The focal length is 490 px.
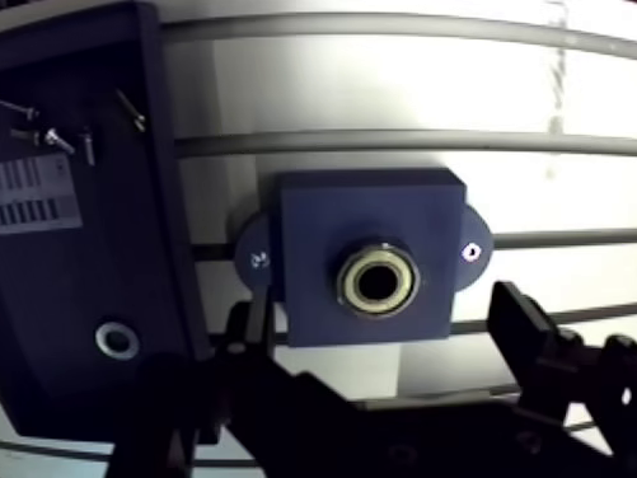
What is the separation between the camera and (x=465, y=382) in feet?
0.87

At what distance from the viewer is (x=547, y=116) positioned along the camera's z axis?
20.2cm

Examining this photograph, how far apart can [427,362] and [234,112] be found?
0.540 feet

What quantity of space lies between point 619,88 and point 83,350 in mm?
305

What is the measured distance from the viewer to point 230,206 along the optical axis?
8.37 inches

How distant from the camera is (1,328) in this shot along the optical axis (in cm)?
21.8

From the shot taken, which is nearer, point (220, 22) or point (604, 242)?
point (220, 22)

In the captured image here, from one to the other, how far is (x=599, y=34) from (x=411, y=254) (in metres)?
0.14

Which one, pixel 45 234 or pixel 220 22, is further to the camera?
pixel 45 234

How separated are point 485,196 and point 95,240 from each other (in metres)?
0.18

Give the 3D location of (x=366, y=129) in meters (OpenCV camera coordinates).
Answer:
(0.020, -0.046, 0.202)

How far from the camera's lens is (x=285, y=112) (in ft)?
0.65

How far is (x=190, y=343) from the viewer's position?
0.737 ft

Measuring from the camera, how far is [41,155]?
0.19 metres

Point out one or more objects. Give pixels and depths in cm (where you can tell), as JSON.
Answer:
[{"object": "slotted bench", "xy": [602, 178], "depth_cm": 21.6}, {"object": "bearing", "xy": [382, 280], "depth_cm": 19.7}, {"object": "white label", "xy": [31, 197], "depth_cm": 19.7}, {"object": "small metal ring", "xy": [116, 340]}, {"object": "dark blue housing", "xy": [322, 242], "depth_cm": 19.5}]

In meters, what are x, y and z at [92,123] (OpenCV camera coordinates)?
(-0.095, -0.049, 0.186)

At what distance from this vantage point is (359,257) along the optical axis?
0.626 ft

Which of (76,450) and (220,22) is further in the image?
(76,450)
